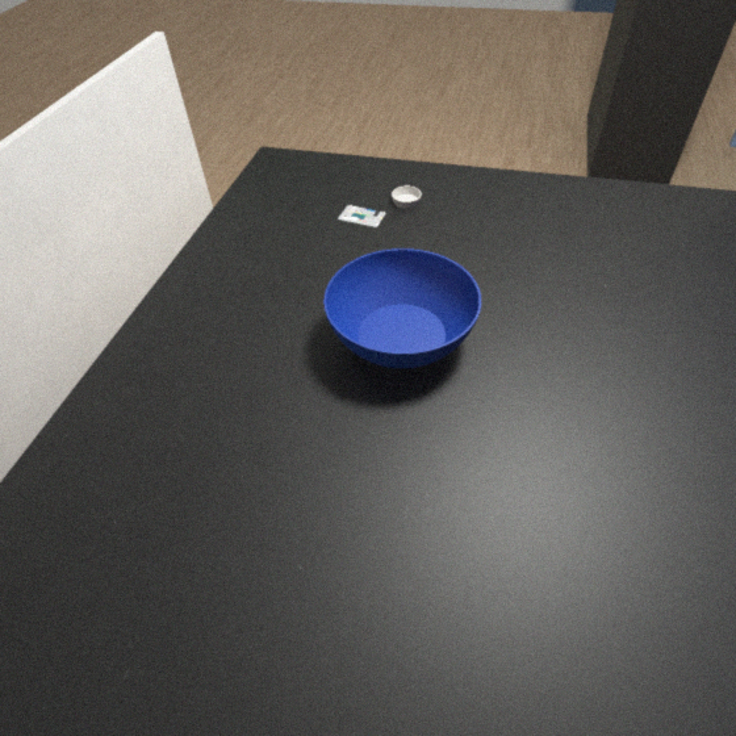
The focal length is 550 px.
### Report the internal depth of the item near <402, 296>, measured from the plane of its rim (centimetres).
8.1 centimeters

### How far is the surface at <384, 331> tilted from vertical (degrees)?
90°

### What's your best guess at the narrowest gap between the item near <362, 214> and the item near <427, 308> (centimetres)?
20.5 centimeters

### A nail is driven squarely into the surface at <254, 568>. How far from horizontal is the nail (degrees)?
90°

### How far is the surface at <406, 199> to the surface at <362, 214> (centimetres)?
10.8 centimeters

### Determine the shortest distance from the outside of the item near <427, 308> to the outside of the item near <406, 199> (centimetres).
25.6 centimeters

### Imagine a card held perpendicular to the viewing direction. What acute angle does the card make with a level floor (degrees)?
41°

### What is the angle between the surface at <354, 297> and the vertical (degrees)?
35°

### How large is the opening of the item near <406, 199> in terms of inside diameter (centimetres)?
5.8 centimeters

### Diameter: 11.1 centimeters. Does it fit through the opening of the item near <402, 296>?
yes

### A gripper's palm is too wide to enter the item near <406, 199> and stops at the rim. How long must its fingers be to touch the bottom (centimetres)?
1.6 centimeters

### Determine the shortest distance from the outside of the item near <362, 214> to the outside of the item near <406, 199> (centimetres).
3.3 centimeters

